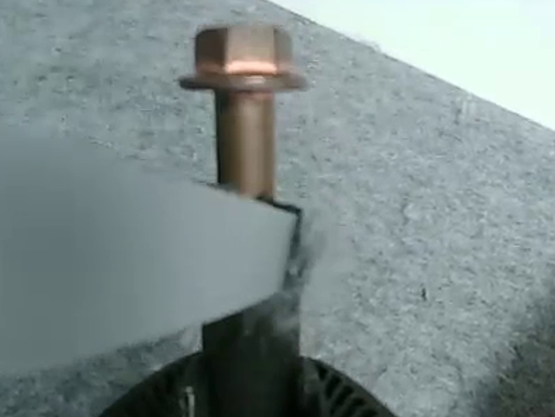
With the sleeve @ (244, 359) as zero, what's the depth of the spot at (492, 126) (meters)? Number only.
0.328
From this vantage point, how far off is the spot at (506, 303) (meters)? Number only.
0.295
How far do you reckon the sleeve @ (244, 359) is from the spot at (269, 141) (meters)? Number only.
0.039
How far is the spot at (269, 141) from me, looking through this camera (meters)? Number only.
0.115
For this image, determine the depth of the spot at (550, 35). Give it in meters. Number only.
0.417
